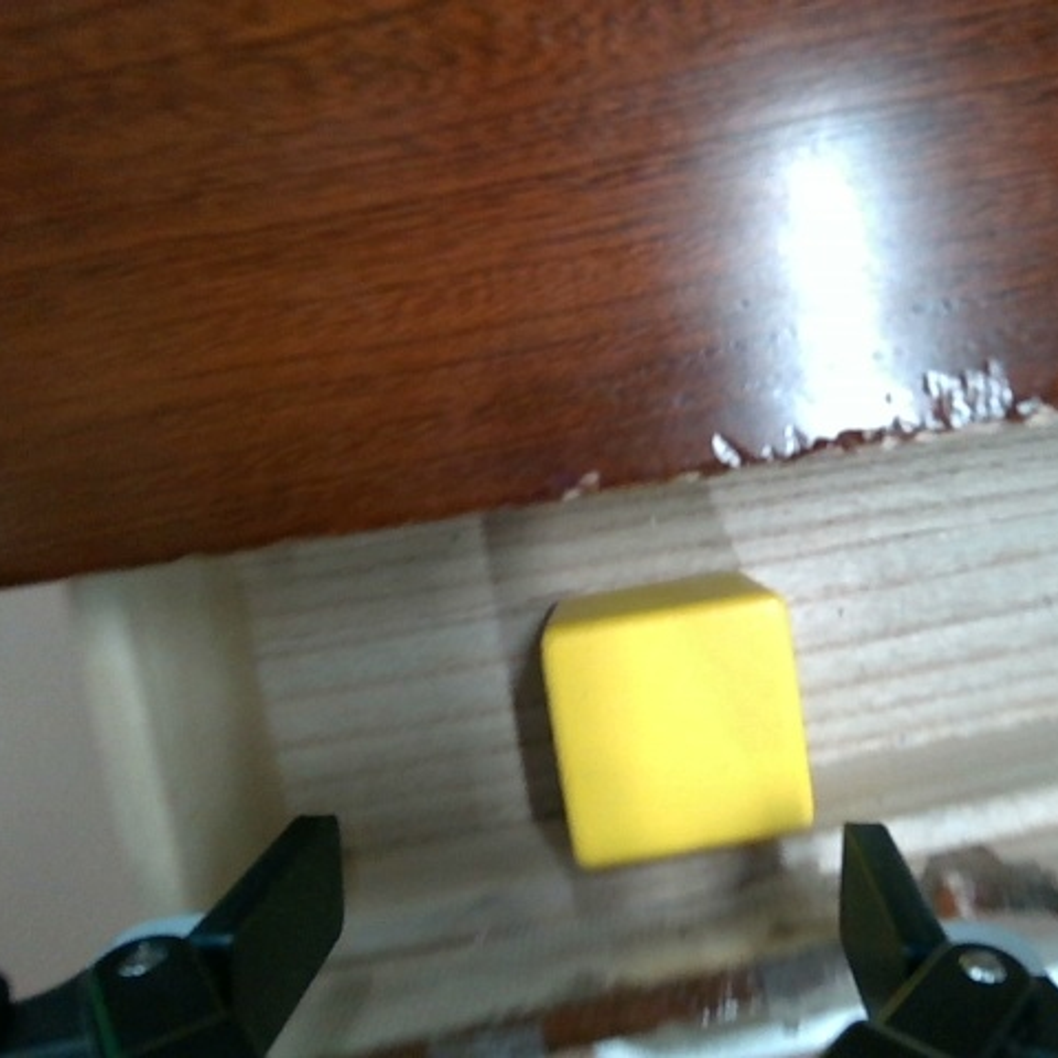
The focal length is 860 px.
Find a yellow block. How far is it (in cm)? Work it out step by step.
Pixel: (673, 677)
Opposite edges: (553, 738), (799, 697)
Size in pixels = √((799 − 553)² + (738 − 697)²) = 249 px
Real size ≈ 4.9 cm
Distance from the camera = focal length × real size ÷ size in pixels = 860 × 4.9 ÷ 249 = 16.9 cm
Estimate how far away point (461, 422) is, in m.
0.12
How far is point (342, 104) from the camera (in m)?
0.12
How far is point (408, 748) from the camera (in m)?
0.21
